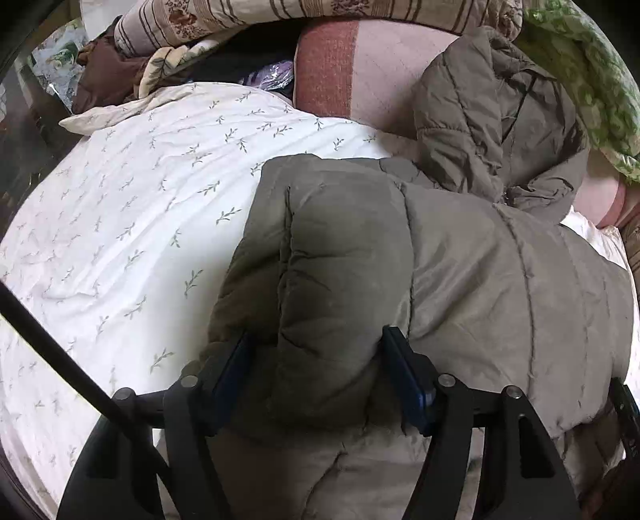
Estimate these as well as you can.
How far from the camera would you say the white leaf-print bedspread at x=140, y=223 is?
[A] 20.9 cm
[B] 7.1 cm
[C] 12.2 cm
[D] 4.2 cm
[A] 20.9 cm

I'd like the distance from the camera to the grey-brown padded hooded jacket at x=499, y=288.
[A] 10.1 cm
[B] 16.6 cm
[A] 10.1 cm

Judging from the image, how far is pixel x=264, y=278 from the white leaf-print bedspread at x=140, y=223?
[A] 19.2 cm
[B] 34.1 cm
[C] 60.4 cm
[A] 19.2 cm

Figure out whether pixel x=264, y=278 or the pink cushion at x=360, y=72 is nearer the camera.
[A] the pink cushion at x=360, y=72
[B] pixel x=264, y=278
[B] pixel x=264, y=278

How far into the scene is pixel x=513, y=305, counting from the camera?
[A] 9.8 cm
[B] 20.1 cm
[A] 9.8 cm

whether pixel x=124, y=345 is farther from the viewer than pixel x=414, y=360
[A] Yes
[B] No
[A] Yes

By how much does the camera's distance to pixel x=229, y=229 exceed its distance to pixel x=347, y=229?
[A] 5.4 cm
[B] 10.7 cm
[B] 10.7 cm

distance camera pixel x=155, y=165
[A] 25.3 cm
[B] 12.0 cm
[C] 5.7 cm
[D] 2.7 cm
[A] 25.3 cm

